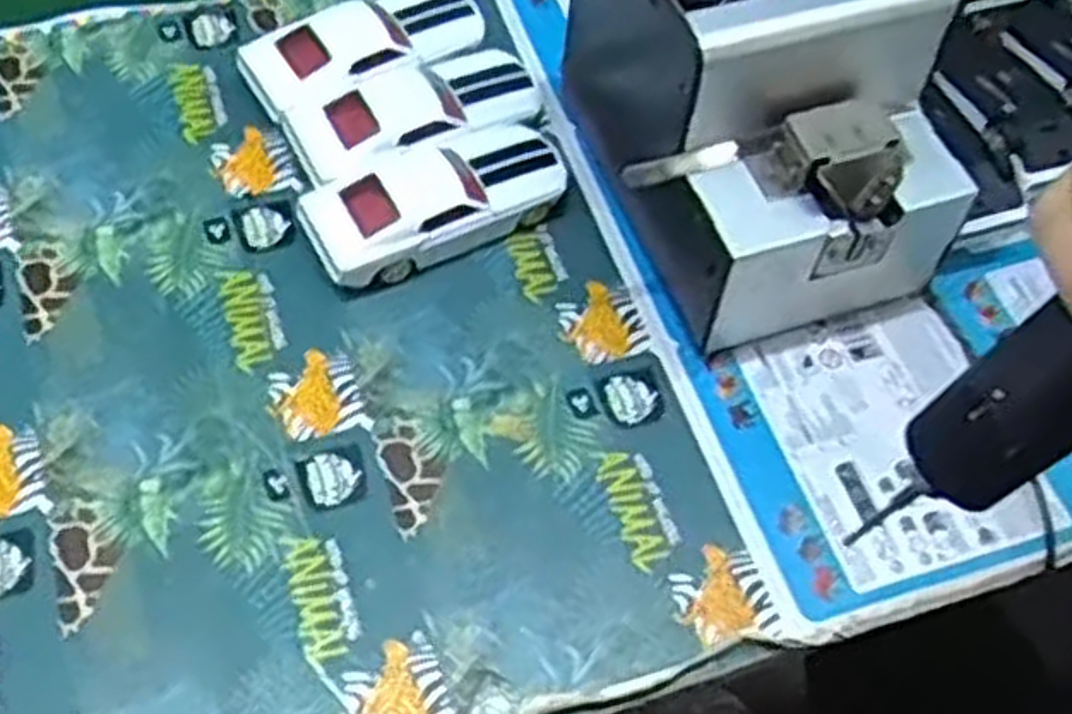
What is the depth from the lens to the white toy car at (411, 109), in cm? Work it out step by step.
Edges: (289, 146), (529, 74)
Physical span across the line of sight ≈ 13.0 cm
Span in the image = √((529 - 289)² + (146 - 74)²) = 251 px
Focal length ≈ 1170 px
Distance from the camera = focal length × physical span / span in the image = 1170 × 13.0 / 251 = 60.6 cm
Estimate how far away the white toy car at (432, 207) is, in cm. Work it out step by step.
Edges: (313, 251), (558, 148)
Physical span across the line of sight ≈ 13.2 cm
Span in the image = √((558 - 313)² + (251 - 148)²) = 266 px
Distance from the camera = focal length × physical span / span in the image = 1170 × 13.2 / 266 = 58.1 cm
